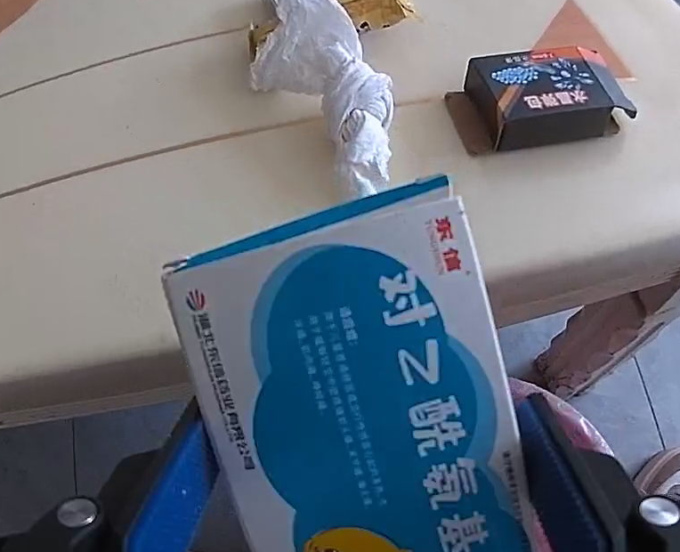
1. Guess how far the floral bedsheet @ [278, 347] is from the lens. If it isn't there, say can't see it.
can't see it
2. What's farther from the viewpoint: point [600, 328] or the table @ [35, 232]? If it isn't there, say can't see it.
point [600, 328]
